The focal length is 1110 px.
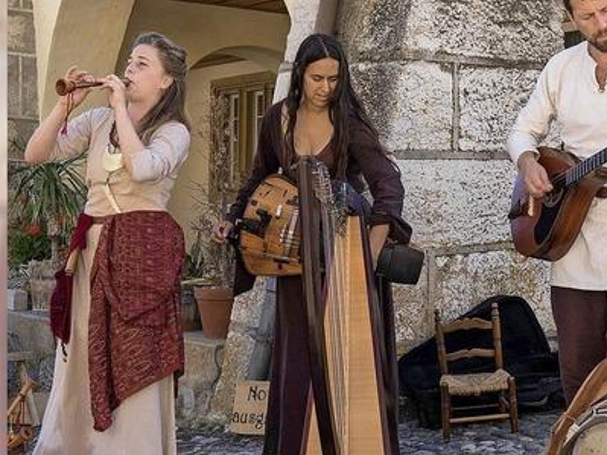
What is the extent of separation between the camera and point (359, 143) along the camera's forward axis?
366 centimetres

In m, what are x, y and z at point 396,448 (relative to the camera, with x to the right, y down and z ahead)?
(0.28, 0.67, 3.33)

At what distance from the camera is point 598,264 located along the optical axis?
3006 millimetres

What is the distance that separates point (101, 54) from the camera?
29.3ft

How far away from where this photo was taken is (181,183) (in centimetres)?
1139

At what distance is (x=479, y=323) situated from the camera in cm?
484

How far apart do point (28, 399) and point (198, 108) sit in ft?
28.2

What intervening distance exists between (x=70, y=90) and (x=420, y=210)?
80.9 inches

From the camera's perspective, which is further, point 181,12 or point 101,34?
point 181,12

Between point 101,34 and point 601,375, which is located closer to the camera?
point 601,375

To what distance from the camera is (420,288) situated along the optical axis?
16.1ft

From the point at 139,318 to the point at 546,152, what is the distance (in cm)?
134

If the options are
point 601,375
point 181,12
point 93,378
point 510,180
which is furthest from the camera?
point 181,12

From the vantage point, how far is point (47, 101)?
28.5 feet

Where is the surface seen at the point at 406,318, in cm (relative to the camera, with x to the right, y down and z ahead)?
(46, 41, 491)

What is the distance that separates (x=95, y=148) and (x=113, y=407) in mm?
808

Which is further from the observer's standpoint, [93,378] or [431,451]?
[431,451]

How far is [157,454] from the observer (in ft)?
11.5

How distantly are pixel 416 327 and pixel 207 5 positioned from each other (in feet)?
21.3

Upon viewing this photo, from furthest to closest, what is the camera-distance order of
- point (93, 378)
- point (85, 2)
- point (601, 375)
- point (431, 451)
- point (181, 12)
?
point (181, 12) > point (85, 2) > point (431, 451) > point (93, 378) > point (601, 375)

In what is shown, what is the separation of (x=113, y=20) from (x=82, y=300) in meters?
5.63

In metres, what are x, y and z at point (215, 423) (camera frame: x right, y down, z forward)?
(-0.40, 0.90, 5.09)

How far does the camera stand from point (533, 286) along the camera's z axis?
5.30m
